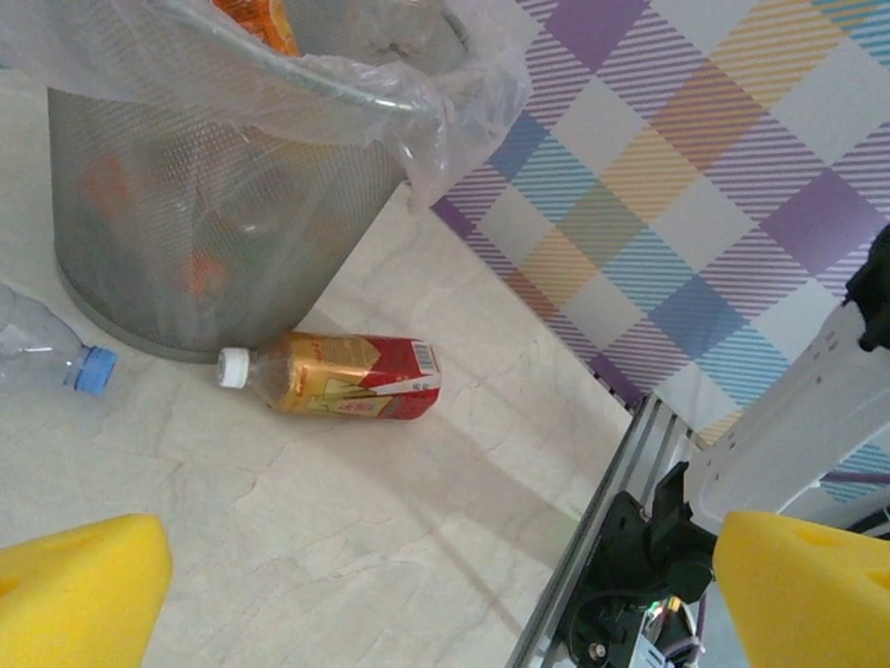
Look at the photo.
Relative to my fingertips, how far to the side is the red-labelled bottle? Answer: Left 2.8 inches
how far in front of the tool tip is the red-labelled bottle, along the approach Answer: 12.2 inches
